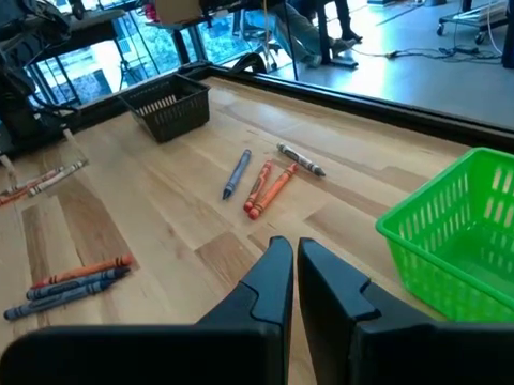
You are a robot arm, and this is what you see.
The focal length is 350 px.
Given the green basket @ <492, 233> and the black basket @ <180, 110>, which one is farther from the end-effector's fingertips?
black basket
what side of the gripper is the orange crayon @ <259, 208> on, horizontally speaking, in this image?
left
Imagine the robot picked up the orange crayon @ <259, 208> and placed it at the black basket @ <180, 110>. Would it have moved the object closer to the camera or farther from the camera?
farther
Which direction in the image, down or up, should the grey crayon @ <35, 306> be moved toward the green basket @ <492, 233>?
up
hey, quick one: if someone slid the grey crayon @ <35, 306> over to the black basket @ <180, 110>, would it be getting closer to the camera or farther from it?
farther
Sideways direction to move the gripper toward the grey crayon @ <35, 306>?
left
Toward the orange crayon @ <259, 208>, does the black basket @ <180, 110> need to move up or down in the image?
down
